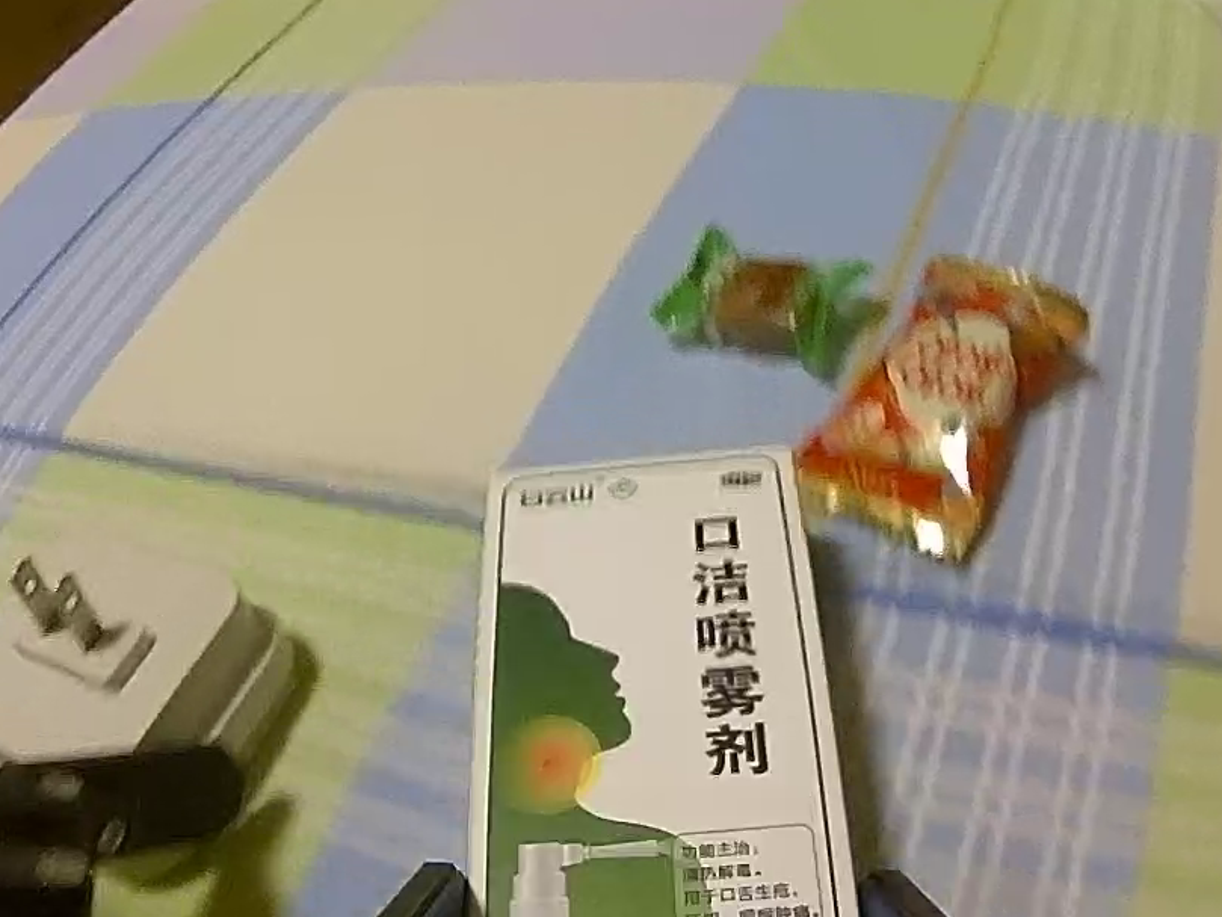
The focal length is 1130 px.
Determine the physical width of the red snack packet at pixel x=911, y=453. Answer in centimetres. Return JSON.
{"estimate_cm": 3.3}
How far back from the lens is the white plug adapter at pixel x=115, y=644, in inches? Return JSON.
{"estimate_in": 7.5}
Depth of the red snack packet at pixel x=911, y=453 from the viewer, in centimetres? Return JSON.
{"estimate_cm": 21.6}
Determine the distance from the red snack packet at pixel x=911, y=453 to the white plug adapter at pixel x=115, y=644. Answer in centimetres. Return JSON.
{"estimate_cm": 15.6}
